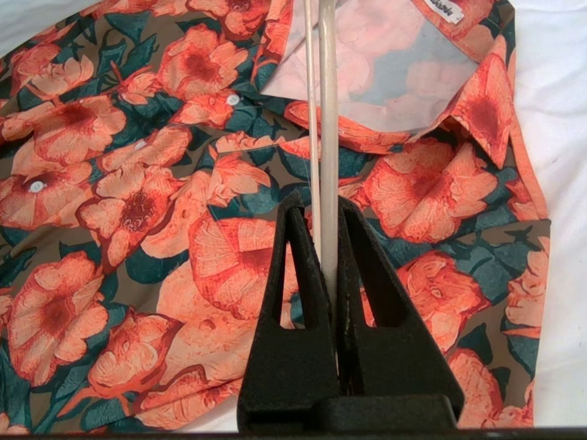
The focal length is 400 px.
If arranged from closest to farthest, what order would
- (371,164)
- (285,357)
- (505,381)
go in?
(285,357), (505,381), (371,164)

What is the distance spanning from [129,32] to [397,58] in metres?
0.295

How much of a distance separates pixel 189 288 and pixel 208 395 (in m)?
0.080

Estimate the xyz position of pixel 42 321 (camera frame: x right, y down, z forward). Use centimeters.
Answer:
(-21.1, 8.5, 32.5)

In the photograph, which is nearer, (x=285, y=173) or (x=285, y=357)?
(x=285, y=357)

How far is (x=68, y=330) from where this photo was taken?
0.308m

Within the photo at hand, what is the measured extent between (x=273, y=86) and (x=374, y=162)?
0.130 m

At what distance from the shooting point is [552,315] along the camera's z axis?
25.9cm

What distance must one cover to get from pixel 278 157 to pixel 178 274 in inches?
5.16

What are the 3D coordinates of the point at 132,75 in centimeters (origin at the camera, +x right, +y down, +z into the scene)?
(-17.4, -15.6, 42.1)

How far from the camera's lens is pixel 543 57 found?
34.2cm

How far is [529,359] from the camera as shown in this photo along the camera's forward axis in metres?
0.233

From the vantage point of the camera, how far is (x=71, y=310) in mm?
321

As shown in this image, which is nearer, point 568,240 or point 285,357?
point 285,357

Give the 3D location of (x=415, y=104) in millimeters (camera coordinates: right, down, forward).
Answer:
(106, -101, 345)

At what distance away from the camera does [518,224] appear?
0.866 ft

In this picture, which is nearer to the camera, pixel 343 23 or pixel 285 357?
pixel 285 357

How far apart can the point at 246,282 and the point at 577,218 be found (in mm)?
248

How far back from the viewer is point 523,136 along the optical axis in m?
0.316

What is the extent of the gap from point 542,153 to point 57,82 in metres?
0.481

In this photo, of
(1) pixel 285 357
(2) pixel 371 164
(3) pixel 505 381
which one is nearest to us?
(1) pixel 285 357

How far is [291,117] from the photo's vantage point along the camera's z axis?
0.356 metres

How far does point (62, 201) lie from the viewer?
1.198 ft
